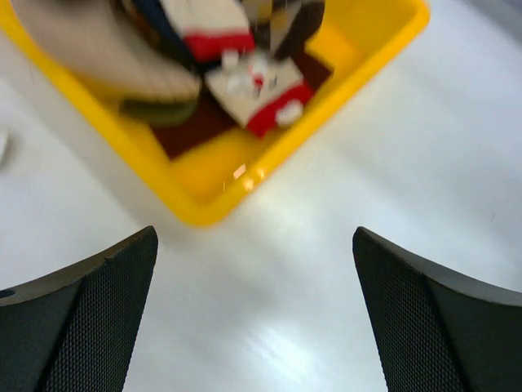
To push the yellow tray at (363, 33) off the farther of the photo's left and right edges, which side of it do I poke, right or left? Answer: right
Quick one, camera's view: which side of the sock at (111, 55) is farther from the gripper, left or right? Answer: left
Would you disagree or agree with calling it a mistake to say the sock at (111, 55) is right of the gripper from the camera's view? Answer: agree
